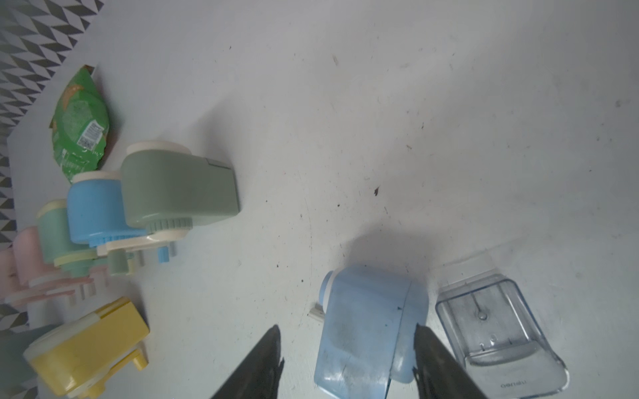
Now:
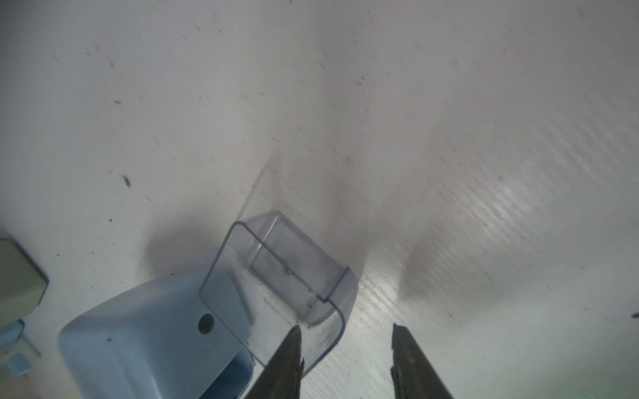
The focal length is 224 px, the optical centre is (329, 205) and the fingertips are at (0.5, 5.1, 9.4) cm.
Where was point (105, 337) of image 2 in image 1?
[394, 305]
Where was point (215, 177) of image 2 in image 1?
[457, 227]
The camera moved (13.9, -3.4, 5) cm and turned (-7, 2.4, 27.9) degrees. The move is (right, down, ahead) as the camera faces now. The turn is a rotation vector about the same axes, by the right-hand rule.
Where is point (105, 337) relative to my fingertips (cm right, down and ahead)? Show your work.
Same point in image 1: (394, 305)
Lens distortion: small
With the camera's turn undone = (394, 305) rotated by (7, -2.4, -27.9) degrees = (413, 237)
Shift in x = 413 − 105 = 308 px
Pixels from centre = 413 − 329 = 84 px
Depth = (focal length × move right − pixels from centre × move ahead) / shift = (224 × 13.9 − 84 × 5) / 308 = (3113.6 − 420) / 308 = 2693.6 / 308 = 8.7 cm
Right of the camera ≈ -8.8 cm
Down from the camera ≈ 4.8 cm
From the fingertips = (right, down, depth) − fingertips = (-8.8, 4.8, 8.7) − (0.5, 5.1, 9.4) = (-9.3, -0.3, -0.7) cm
Would closing now pinch that exact spot? no
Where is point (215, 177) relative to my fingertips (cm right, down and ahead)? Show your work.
Same point in image 1: (457, 227)
Lens distortion: small
With the camera's turn undone = (457, 227) rotated by (7, -2.4, -27.9) degrees = (436, 141)
Shift in x = 436 − 215 = 221 px
Pixels from centre = 436 − 329 = 107 px
Depth = (focal length × move right − pixels from centre × move ahead) / shift = (224 × 13.9 − 107 × 5) / 221 = (3113.6 − 535) / 221 = 2578.6 / 221 = 11.7 cm
Right of the camera = (x − centre x) × depth / focal length = (215 − 329) × 11.7 / 224 = -6.0 cm
Down from the camera = (y − centre y) × depth / focal length = (177 − 205) × 11.7 / 224 = -1.5 cm
From the fingertips = (right, down, depth) − fingertips = (-6.0, -1.5, 11.7) − (0.5, 5.1, 9.4) = (-6.5, -6.6, 2.3) cm
Would closing now pinch that exact spot? no
